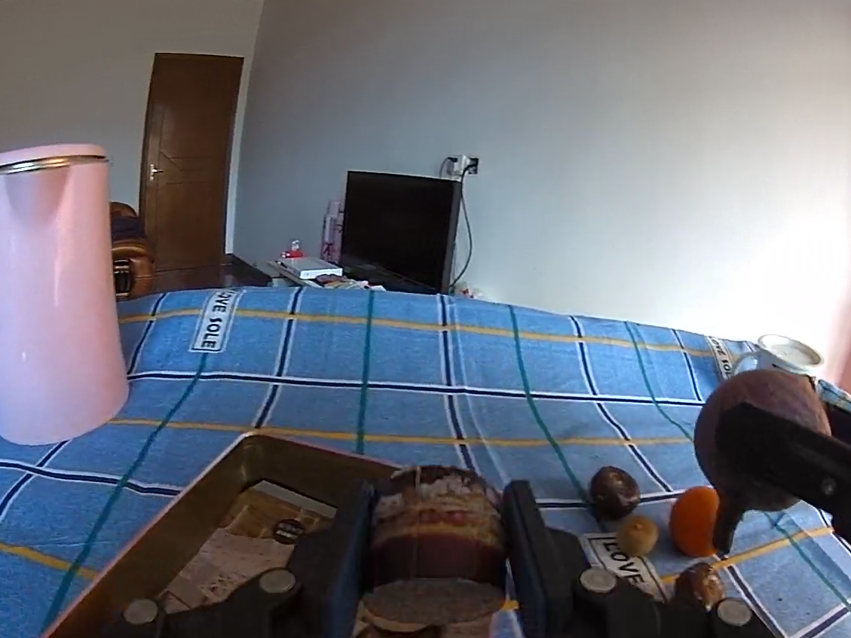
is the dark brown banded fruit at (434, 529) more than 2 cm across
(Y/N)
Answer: Y
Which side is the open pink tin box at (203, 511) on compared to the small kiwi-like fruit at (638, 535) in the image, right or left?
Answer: Left
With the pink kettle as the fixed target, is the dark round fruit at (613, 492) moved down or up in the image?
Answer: Up
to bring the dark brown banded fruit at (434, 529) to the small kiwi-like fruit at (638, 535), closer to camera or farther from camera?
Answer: Farther
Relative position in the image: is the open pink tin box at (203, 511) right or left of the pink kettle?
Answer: Right
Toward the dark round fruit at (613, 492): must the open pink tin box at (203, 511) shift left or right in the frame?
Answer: Right
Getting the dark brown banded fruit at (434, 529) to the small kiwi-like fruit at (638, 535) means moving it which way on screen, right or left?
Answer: Right
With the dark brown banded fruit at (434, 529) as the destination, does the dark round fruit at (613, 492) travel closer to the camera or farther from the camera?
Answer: Closer
